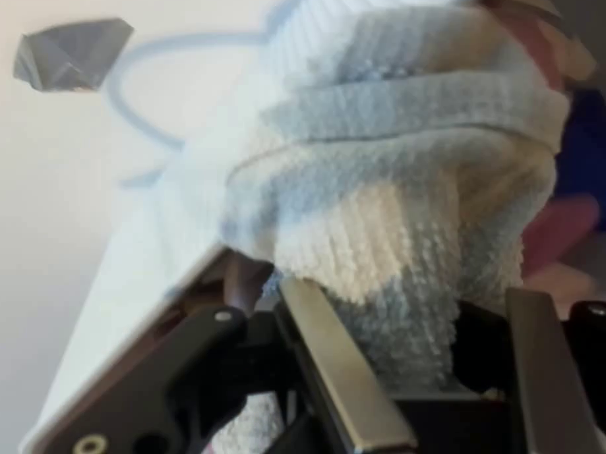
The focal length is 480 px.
the grey tag width across: 4.0 centimetres.
object length the grey tag: 6.2 centimetres.
the grey tag depth value: 28.6 centimetres.
